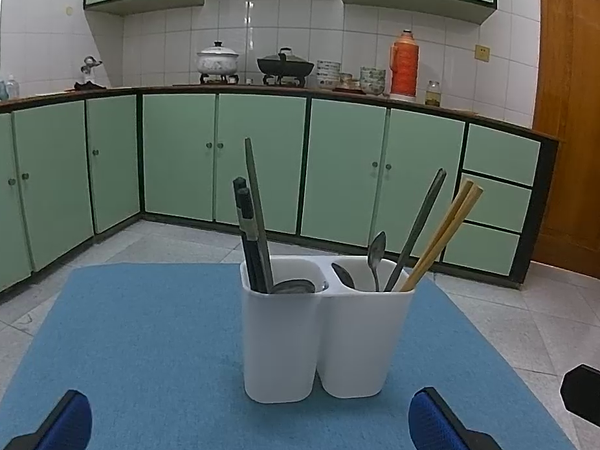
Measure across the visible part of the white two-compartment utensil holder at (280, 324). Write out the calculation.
Physical size: about 13.7 cm
Opposite edges: (284, 256), (288, 402)
Apparent size = sqrt((288 - 284)^2 + (402 - 256)^2) = 146 px
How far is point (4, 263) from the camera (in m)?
1.364
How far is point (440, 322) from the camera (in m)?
0.495
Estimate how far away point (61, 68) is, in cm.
194.0
